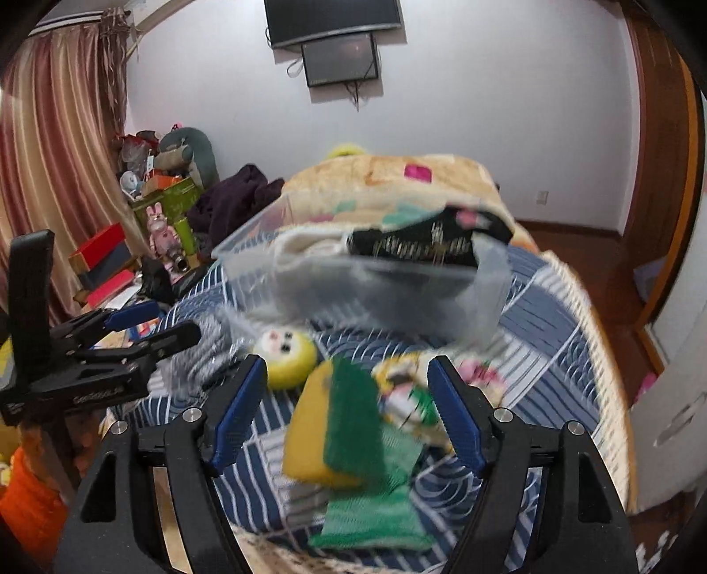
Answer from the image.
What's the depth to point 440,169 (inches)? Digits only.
29.2
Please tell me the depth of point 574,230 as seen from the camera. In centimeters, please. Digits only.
139.9
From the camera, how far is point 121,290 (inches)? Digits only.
28.4
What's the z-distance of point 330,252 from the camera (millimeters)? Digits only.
250
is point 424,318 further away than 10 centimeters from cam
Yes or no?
yes
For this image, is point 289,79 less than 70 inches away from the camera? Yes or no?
yes
